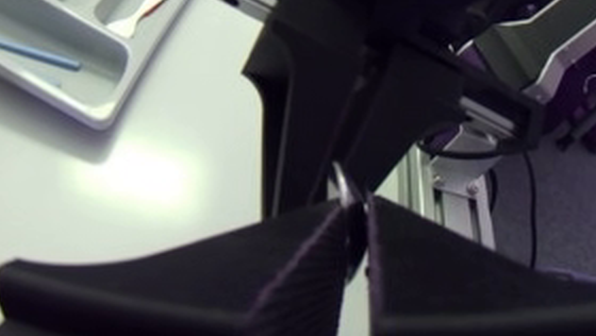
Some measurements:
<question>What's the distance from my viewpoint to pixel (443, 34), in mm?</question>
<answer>Close to 156 mm.</answer>
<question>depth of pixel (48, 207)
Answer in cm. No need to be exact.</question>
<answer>That's 34 cm.</answer>
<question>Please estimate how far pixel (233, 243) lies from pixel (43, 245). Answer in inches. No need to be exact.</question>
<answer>About 12 in apart.</answer>
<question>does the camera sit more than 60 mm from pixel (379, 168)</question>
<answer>yes</answer>
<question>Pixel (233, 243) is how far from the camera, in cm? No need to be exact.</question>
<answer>Estimated at 8 cm.</answer>
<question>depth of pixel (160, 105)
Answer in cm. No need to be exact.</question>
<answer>The camera is 42 cm from pixel (160, 105).</answer>
